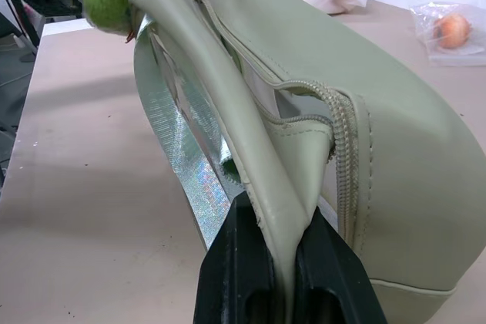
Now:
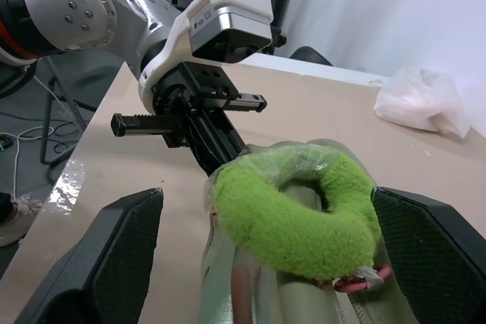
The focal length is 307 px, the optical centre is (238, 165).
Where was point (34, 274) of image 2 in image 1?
[23, 205]
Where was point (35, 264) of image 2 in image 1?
[20, 199]
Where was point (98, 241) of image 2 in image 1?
on the gripper
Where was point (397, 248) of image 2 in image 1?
on the gripper
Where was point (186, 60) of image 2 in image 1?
out of view
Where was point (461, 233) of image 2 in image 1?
on the gripper
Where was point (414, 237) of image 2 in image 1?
on the gripper
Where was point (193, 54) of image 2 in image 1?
out of view
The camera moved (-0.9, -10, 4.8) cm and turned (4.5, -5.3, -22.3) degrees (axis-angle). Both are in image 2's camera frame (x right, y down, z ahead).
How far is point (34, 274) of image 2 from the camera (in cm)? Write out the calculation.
Same point in image 1: (23, 205)
Lens distortion: small
Corrected for the turn = (23, 205) rotated by (-4.5, 5.3, 22.3) degrees = (58, 151)
Parallax in y = 151 − 274 = -123 px
Pixels from centre = 151 − 165 = -14 px
Depth = (focal length × move down − pixels from centre × move ahead) ÷ parallax = (307 × (-10) − (-14) × 4.8) ÷ (-123) = (-3070 − (-67.2)) ÷ (-123) = -3002.8 ÷ (-123) = 24.4 cm
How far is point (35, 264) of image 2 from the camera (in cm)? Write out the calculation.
Same point in image 1: (20, 199)
Lens distortion: small
Corrected for the turn = (20, 199) rotated by (-4.5, 5.3, 22.3) degrees = (58, 145)
Parallax in y = 145 − 264 = -119 px
Pixels from centre = 145 − 165 = -20 px
Depth = (focal length × move down − pixels from centre × move ahead) ÷ parallax = (307 × (-10) − (-20) × 4.8) ÷ (-119) = (-3070 − (-96)) ÷ (-119) = -2974 ÷ (-119) = 25.0 cm
